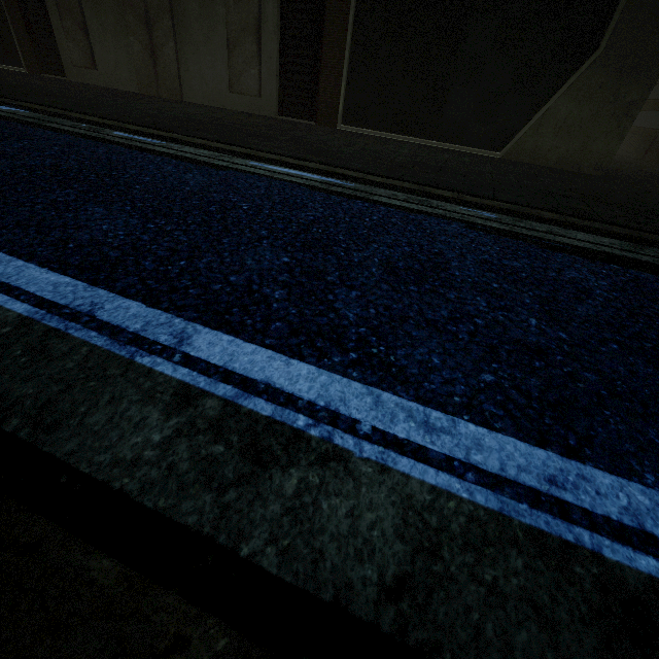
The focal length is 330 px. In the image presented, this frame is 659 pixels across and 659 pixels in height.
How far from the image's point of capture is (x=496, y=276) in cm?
236

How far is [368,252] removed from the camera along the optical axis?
2.43 m

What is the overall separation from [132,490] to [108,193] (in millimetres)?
2785

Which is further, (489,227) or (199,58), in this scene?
(199,58)

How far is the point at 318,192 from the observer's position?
3.61 metres

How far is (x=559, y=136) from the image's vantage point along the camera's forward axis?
718cm

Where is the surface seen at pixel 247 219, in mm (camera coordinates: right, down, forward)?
(-664, -890, 2674)

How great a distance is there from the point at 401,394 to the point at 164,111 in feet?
28.5

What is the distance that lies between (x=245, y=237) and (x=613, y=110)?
8.55 m

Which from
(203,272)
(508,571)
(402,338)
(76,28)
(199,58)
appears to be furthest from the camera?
(76,28)

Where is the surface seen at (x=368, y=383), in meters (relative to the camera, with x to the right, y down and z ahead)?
(0.16, 0.22, 1.34)

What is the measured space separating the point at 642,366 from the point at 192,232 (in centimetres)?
280

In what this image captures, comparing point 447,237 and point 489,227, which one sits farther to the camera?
point 489,227

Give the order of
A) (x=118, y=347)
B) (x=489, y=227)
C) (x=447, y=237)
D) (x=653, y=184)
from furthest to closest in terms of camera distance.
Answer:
1. (x=653, y=184)
2. (x=489, y=227)
3. (x=447, y=237)
4. (x=118, y=347)

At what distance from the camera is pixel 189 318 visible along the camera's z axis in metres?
1.55

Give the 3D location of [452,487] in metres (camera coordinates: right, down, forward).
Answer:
(0.38, 0.49, 1.02)

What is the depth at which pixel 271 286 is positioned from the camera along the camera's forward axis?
187 cm

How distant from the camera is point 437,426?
1.21 metres

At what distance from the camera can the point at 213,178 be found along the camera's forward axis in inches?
139

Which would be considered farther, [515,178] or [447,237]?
[515,178]

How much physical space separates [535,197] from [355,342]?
14.7 ft

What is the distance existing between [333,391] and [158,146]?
4.83m

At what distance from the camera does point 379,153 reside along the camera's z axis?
6027 mm
